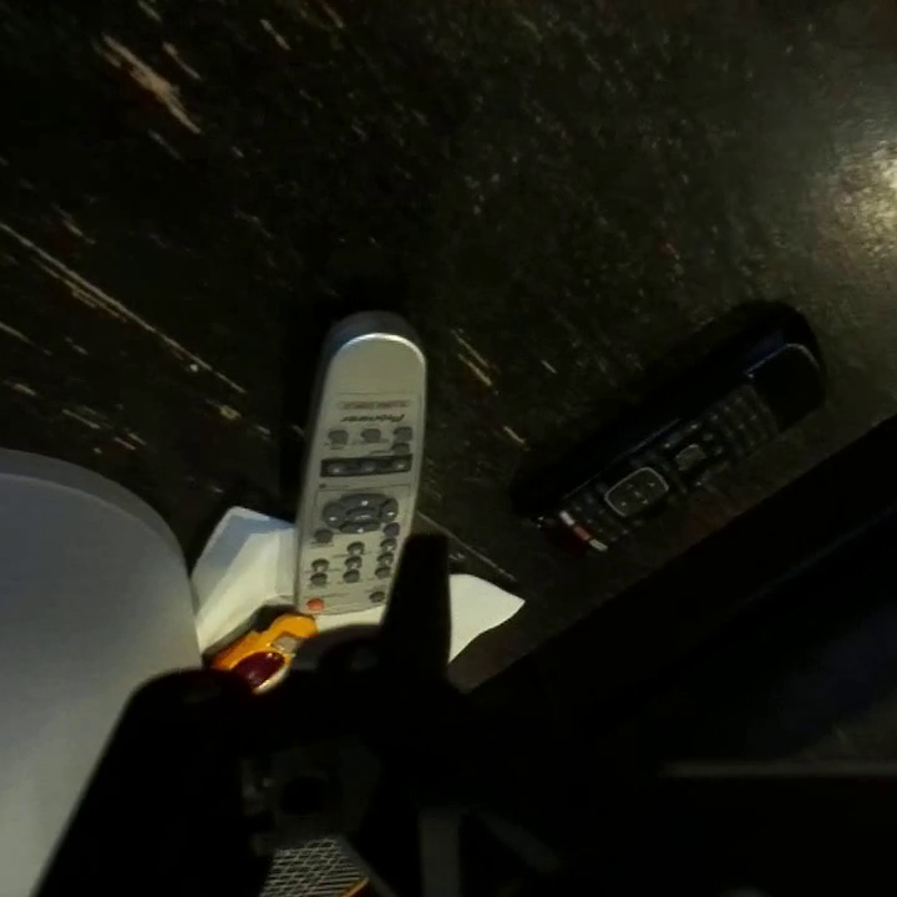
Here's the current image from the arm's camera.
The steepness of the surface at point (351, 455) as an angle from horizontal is 2°.
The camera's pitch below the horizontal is 44°.
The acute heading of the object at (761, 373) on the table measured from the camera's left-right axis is 38°.
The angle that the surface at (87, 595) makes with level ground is 90°.
